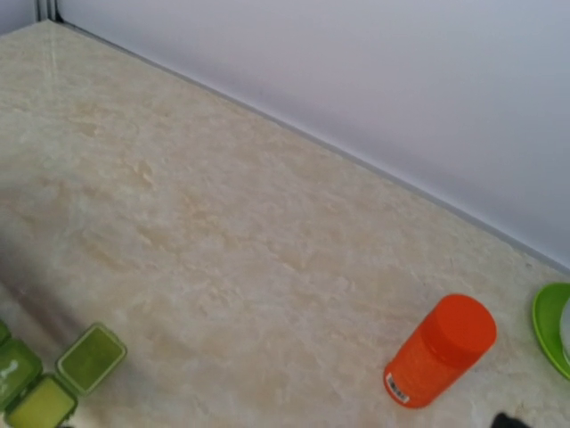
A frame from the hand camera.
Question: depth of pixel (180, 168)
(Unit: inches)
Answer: 21.0 inches.

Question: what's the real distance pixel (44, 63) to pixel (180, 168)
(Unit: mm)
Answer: 334 millimetres.

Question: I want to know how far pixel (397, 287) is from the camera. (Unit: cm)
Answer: 46.9 centimetres.

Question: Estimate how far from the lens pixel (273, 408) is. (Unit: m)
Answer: 0.350 metres.

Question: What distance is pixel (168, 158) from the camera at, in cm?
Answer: 54.4 centimetres.

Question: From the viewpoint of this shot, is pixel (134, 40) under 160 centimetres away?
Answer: Yes.

